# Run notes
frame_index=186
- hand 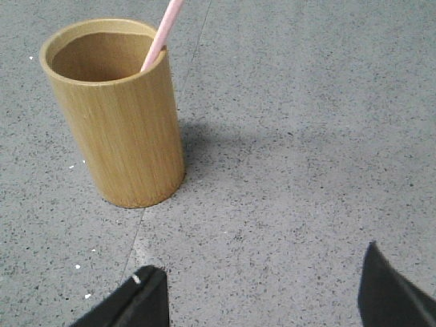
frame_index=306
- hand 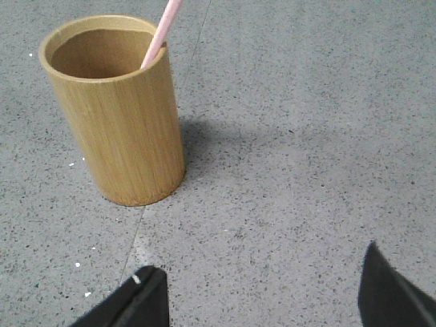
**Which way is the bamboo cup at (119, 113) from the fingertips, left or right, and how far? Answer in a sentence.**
That's 9.3 centimeters left.

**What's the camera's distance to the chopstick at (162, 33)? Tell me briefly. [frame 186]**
About 26.0 centimeters.

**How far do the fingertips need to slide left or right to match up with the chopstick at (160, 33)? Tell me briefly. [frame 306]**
6.5 centimeters left, more or less.

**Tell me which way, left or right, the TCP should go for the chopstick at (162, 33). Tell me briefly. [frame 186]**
left

